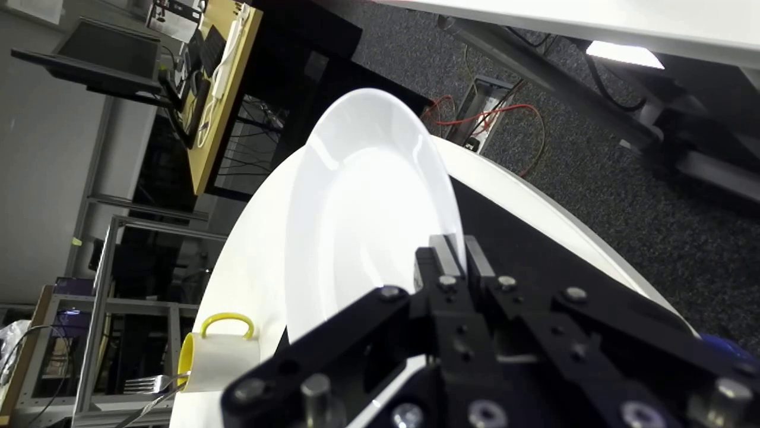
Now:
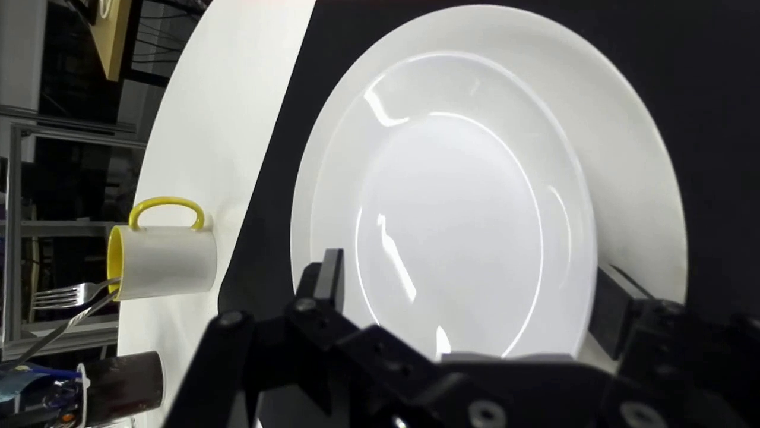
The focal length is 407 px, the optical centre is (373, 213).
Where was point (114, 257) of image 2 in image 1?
[186, 356]
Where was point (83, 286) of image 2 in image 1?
[160, 378]
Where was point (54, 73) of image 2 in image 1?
[150, 169]
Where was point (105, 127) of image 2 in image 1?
[183, 215]
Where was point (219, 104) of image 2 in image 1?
[274, 242]
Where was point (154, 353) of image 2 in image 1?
out of view
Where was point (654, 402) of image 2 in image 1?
on the gripper
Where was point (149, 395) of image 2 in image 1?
out of view
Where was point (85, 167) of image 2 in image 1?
[161, 249]
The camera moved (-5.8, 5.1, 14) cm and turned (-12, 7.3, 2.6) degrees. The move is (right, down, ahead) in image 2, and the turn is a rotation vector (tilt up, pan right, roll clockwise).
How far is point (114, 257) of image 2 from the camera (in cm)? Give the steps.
Match in image 1: (186, 356)
Lens distortion: small
With the camera's turn undone = (186, 356) rotated by (12, -7.3, -2.6) degrees = (136, 281)
Shift in y = 281 - 257 = 24 px
Pixels from centre = 281 - 213 = 68 px
Depth = (focal length · move down - pixels from centre · move ahead) / shift = (407 · 5.1 - 68 · 14) / 24 = (2075.7 - 952) / 24 = 1123.7 / 24 = 46.8 cm
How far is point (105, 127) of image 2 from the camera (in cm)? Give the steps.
Match in image 1: (183, 215)
Lens distortion: small
With the camera's turn undone = (183, 215) rotated by (12, -7.3, -2.6) degrees = (109, 136)
Shift in y = 136 - 127 = 9 px, too small to triangulate
Estimated depth ≈ 370.4 cm
